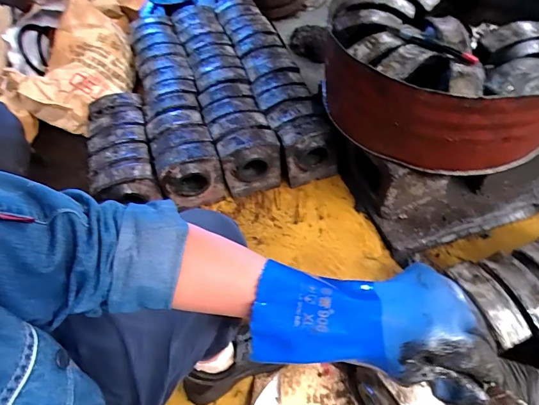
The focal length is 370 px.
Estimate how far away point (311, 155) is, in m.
0.941
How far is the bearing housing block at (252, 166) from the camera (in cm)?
99.1
